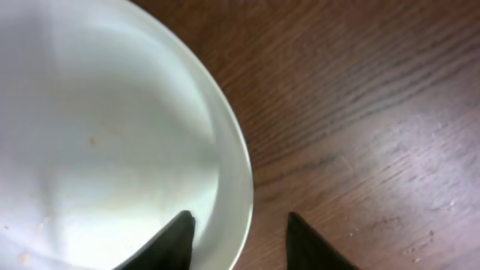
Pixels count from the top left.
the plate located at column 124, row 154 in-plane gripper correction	6 cm to the left and 1 cm up.
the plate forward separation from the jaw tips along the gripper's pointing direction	4 cm.
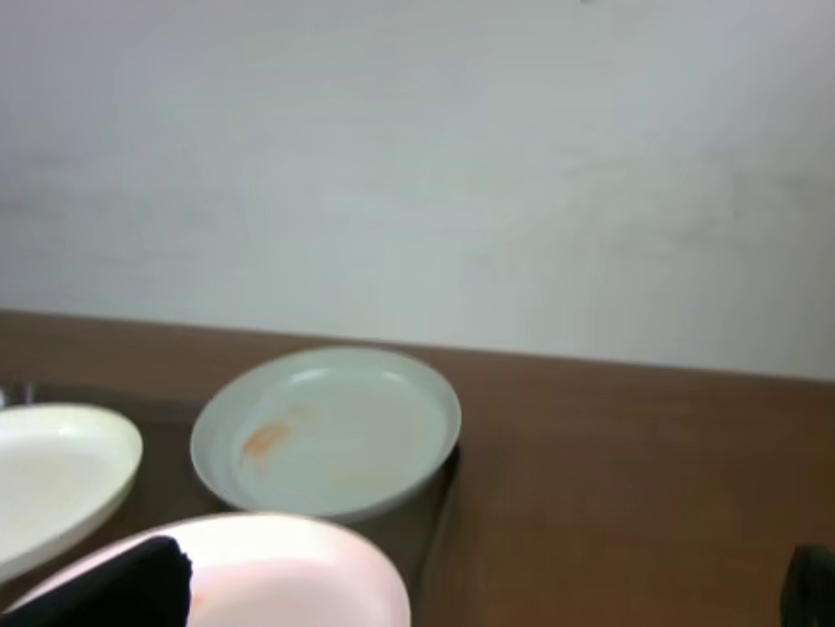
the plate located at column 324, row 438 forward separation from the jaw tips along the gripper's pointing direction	33 cm.
